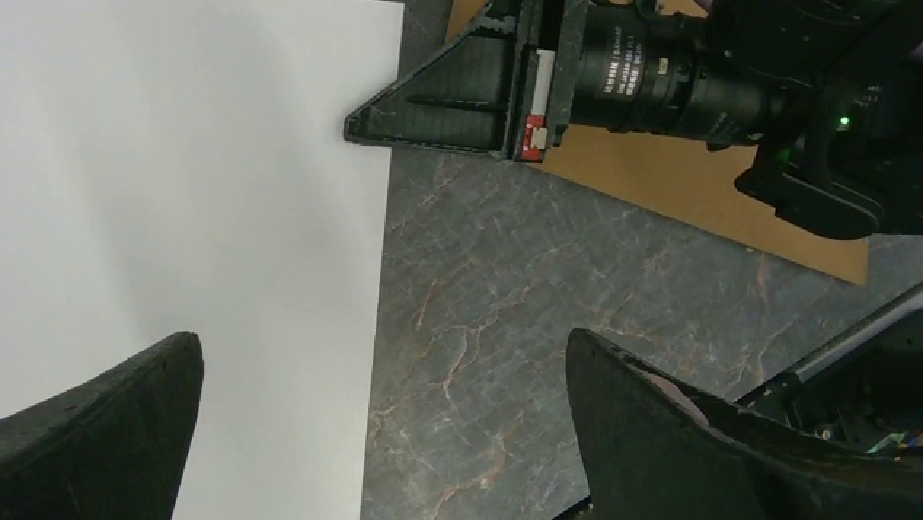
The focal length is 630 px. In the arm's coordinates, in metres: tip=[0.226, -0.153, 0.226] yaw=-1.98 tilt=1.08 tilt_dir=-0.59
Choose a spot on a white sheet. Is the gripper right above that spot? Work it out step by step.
White sheet: pixel (69, 184)
Where the gripper would land: (262, 364)
Gap right in the picture ~ -0.103 m
Gap up in the picture ~ 0.093 m
Picture right, in the arm's axes = (cos(yaw), sin(yaw)) = (cos(-1.98), sin(-1.98)) = (-0.398, -0.917)
Picture up, in the arm's axes = (-sin(yaw), cos(yaw)) = (0.917, -0.398)
Move = gap right * picture right + gap up * picture up = -0.103 * (-0.398, -0.917) + 0.093 * (0.917, -0.398) = (0.126, 0.057) m
Goal = tip + move = (0.226, -0.153) + (0.126, 0.057) = (0.352, -0.096) m
Distance to move = sqrt(0.126**2 + 0.057**2) = 0.138 m
Lined up (within 0.02 m)? 0.138 >= 0.02, so no
